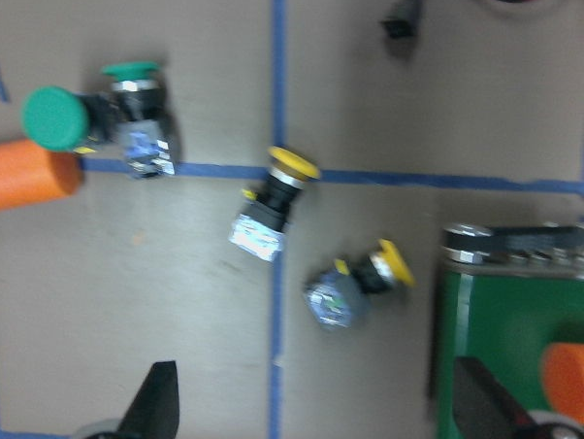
The gripper tips — how far from the green cap at [54, 118]? (in centimeters) A rough figure will do.
Answer: 21cm
In the end effector's frame, what displacement reaches the plain orange cylinder at [16, 174]? (in centimeters) A rough figure will do.
Answer: 19cm to the left, then 6cm up, then 15cm forward
So is the marked orange cylinder at [563, 358] left of the fingers, or right of them?
Answer: Right
